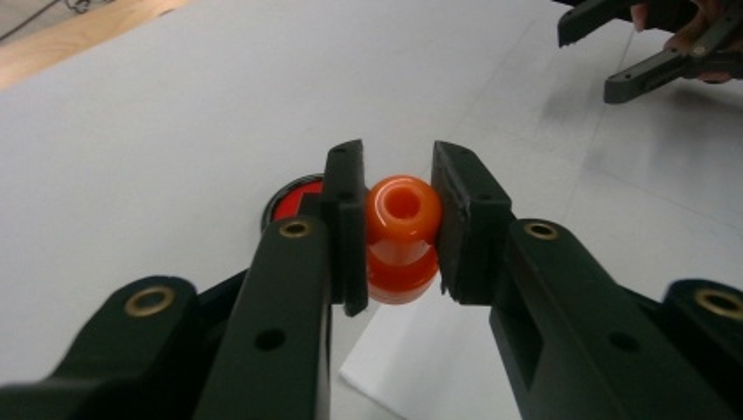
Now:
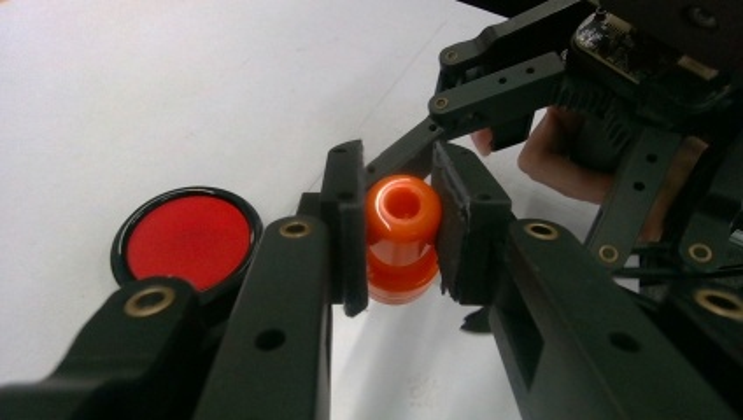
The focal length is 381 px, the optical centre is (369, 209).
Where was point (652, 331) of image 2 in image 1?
on the gripper
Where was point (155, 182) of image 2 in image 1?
[285, 170]
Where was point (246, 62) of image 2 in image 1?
[350, 64]
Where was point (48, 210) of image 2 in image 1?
[205, 191]
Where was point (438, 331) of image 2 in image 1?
hidden
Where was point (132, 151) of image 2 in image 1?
[264, 143]
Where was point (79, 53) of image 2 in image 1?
[212, 59]
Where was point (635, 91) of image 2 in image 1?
out of view
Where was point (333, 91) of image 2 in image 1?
[432, 90]
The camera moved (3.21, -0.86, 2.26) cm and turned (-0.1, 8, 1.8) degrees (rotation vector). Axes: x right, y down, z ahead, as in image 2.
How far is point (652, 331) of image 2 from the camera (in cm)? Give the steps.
Same point in image 1: it moves with the camera, so can't triangulate
Estimated depth ≈ 5.1 cm
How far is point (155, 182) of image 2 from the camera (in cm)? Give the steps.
Same point in image 1: (285, 170)
Lens distortion: small
With the camera's turn undone = (285, 170) rotated by (0.1, -8, -1.8) degrees = (226, 171)
Parallax in x = 226 − 155 = 71 px
Pixels from centre = 226 − 369 = -143 px
Depth = (focal length × move right − pixels from centre × move ahead) ÷ parallax = (381 × 3.21 − (-143) × 2.26) ÷ 71 = (1223.01 − (-323.18)) ÷ 71 = 1546.19 ÷ 71 = 21.8 cm
